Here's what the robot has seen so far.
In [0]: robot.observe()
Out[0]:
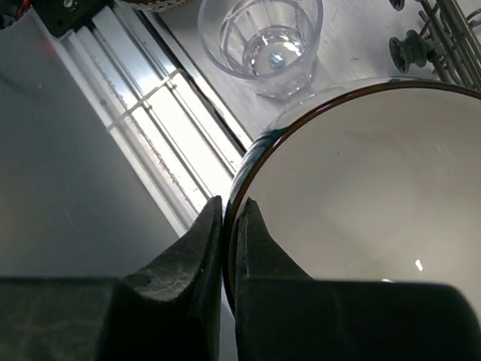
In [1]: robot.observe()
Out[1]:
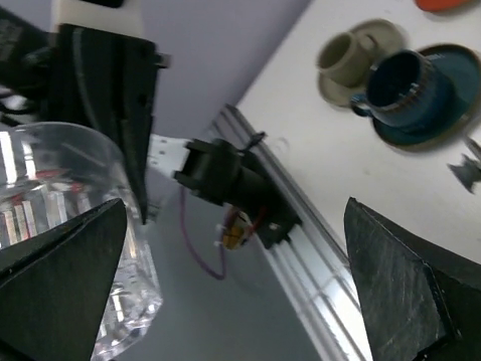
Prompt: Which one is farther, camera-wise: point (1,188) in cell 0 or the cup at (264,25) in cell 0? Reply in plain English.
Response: That's point (1,188) in cell 0.

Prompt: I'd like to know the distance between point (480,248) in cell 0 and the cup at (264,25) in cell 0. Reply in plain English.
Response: My estimate is 25.0 cm.

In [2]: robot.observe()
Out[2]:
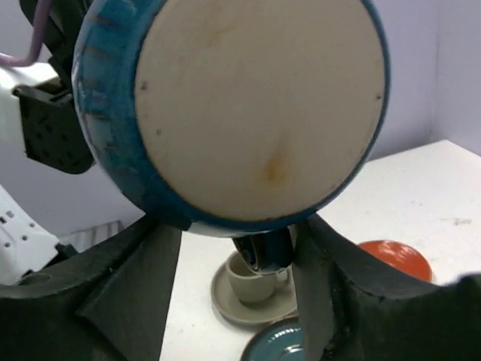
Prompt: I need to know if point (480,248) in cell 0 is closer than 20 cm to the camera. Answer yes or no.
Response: yes

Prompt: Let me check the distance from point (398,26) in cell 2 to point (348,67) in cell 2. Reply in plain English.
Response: Looks like 77.9 cm.

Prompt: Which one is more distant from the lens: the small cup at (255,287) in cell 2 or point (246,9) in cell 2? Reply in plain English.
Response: The small cup at (255,287) in cell 2 is more distant.

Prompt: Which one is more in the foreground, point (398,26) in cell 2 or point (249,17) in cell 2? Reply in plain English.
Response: That's point (249,17) in cell 2.

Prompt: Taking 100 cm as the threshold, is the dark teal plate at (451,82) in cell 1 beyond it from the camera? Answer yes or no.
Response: no

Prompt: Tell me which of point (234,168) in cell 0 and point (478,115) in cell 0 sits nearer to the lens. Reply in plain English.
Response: Closer: point (478,115) in cell 0

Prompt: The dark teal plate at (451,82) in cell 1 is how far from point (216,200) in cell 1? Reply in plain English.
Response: They're about 33.8 cm apart.

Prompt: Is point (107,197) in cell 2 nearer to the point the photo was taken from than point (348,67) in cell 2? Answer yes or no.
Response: no

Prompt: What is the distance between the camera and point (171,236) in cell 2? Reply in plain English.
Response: The camera is 13.2 cm from point (171,236) in cell 2.

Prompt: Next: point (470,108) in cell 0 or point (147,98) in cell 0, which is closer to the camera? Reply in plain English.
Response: Looks like point (470,108) in cell 0.

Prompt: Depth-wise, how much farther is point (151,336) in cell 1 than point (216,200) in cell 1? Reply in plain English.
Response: Point (151,336) in cell 1 sits 18.3 cm further back.

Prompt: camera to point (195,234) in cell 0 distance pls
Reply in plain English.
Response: Estimated at 10.5 cm.

